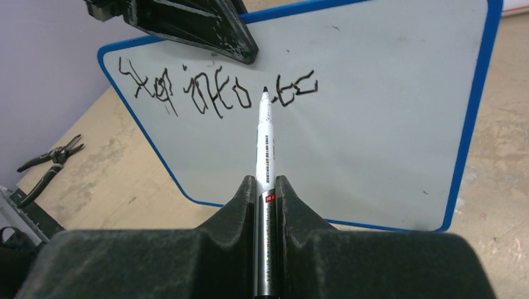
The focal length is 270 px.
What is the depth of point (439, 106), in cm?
16.4
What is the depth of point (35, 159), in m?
0.587
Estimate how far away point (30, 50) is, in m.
0.571
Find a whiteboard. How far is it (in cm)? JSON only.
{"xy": [373, 65], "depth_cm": 16.1}
